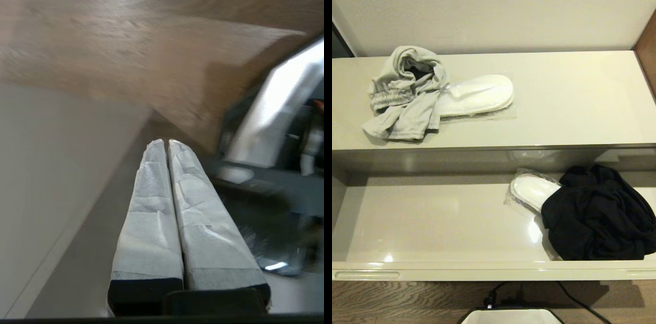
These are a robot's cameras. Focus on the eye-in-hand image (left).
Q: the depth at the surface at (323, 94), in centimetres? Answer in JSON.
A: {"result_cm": 64.7}
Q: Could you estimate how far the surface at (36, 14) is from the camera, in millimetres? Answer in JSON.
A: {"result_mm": 905}
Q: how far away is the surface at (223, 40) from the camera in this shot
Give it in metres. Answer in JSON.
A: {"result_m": 0.861}
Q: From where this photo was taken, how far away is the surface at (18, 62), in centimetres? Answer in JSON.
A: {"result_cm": 97.9}
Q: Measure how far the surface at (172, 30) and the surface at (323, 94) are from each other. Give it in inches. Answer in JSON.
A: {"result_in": 17.8}
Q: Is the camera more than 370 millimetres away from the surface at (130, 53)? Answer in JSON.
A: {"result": true}
